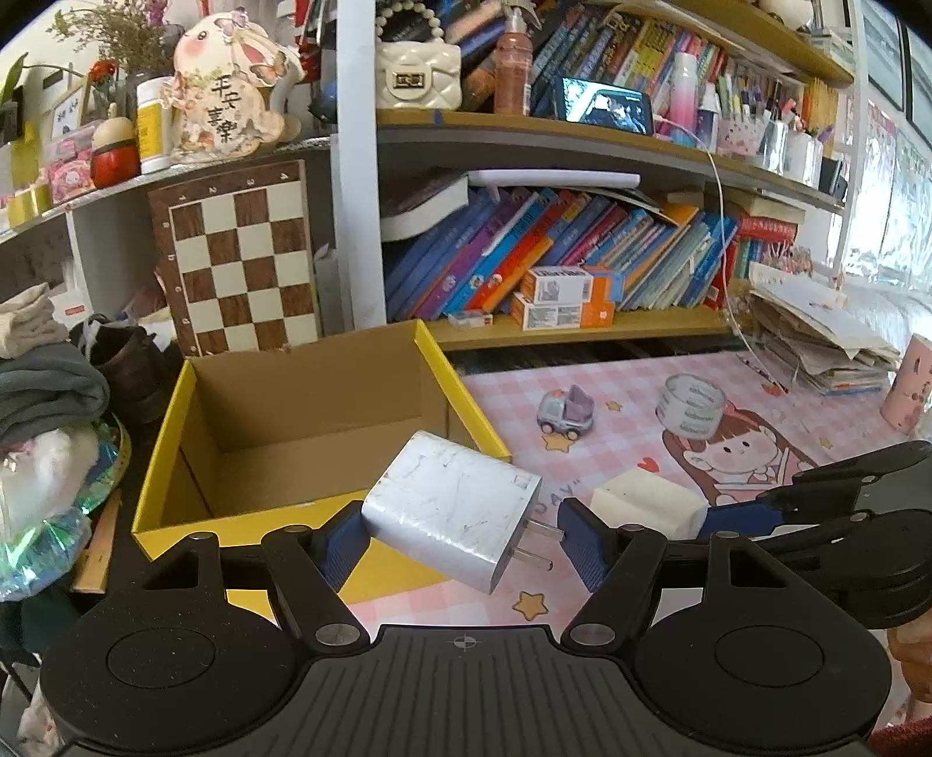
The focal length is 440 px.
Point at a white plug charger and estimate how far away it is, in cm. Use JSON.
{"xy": [449, 516], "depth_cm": 13.2}
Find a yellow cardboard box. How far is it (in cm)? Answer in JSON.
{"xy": [175, 408], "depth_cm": 29.8}
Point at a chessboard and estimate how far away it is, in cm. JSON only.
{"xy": [245, 257], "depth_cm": 33.8}
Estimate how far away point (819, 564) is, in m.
0.094
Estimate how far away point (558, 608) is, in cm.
29.5
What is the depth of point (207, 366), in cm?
36.5
